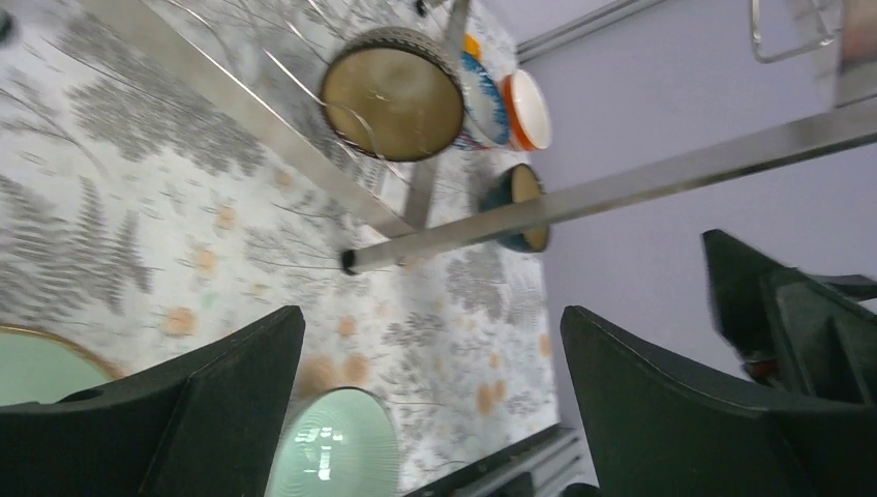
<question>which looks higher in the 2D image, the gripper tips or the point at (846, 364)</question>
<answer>The gripper tips.</answer>
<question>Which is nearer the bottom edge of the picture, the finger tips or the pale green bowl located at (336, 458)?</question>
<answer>The pale green bowl located at (336, 458).</answer>
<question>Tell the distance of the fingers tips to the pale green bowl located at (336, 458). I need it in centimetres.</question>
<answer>22.5cm.</answer>
